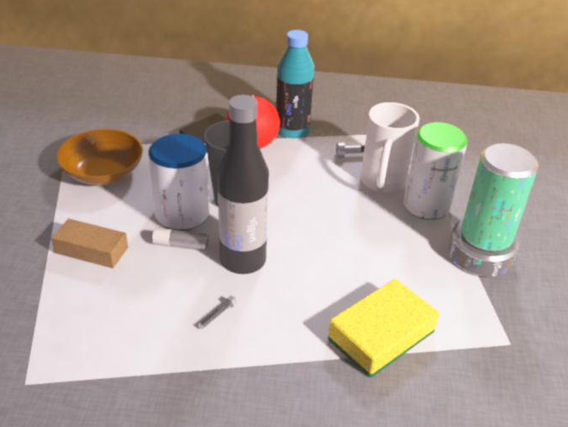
What's the camera depth reading for the bottle @ (242, 193)? (Unit: cm)
=> I'd estimate 79.1 cm.
Given the bolt @ (348, 149) and the sponge @ (382, 327), return the one farther from the camera.
=> Looks like the bolt.
what depth is the can @ (180, 181) at
(Unit: cm)
=> It's 87.6 cm away.
